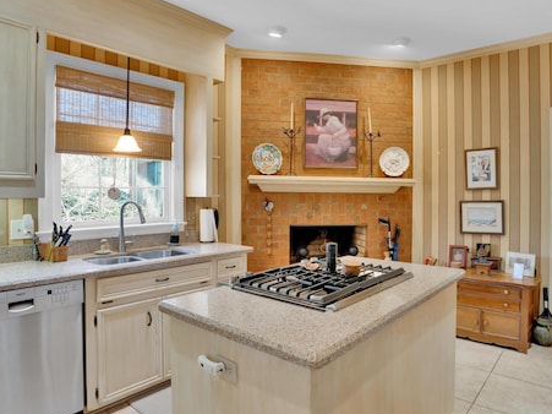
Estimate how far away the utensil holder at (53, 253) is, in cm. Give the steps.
Endpoints: (37, 249), (68, 253)
Physical span ≈ 20.6 cm
Span in the image = √((68 - 37)² + (253 - 249)²) = 31 px
Focal length ≈ 370 px
Distance = focal length · physical span / span in the image = 370 · 20.6 / 31 = 245.9 cm
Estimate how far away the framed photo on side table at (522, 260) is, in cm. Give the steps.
Endpoints: (505, 264), (535, 264)
Physical span ≈ 30.0 cm
Span in the image = 535 - 505 = 30 px
Distance = focal length · physical span / span in the image = 370 · 30.0 / 30 = 370.0 cm
